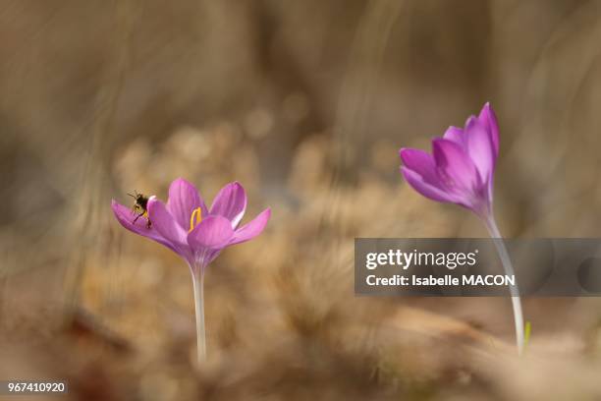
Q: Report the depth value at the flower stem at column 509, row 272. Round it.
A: 0.27 metres
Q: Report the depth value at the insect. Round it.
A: 0.32 metres
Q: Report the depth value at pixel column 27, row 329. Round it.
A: 0.26 metres
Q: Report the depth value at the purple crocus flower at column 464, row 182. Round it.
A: 0.29 metres
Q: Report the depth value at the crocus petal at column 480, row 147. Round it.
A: 0.28 metres
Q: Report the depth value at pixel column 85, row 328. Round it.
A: 0.26 metres
